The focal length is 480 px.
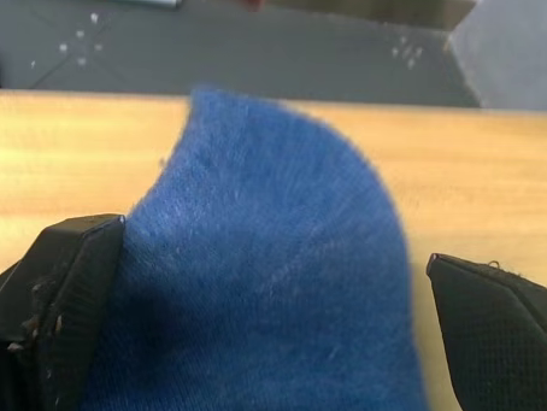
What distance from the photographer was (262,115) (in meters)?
0.110

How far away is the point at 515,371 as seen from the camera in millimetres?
73

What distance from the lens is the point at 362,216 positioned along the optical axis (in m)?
0.109

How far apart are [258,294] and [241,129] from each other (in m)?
0.038

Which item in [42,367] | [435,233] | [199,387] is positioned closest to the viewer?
[42,367]

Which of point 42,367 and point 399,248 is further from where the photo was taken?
point 399,248

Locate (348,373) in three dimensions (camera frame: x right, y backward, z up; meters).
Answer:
(0.015, -0.096, -0.034)

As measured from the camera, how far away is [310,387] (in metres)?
0.093

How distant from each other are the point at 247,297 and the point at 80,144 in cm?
5.5

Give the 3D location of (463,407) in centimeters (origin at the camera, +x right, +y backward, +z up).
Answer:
(3.4, -8.5, -3.7)

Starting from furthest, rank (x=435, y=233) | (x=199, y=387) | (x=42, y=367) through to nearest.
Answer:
(x=435, y=233) → (x=199, y=387) → (x=42, y=367)

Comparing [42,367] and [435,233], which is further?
[435,233]

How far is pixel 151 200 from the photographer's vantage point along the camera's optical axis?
0.103 m

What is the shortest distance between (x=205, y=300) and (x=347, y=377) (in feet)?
0.112

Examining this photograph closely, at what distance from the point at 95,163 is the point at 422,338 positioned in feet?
0.287

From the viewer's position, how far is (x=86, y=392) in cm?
7.8

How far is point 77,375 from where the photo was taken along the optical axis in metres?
0.070

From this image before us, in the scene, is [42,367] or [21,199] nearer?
[42,367]

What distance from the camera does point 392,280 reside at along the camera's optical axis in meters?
0.105

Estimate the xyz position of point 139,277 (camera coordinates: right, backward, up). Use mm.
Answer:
(-28, -96, -15)

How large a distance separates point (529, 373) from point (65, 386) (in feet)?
0.226

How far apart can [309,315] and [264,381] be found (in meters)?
0.020

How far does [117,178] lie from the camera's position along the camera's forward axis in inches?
4.26
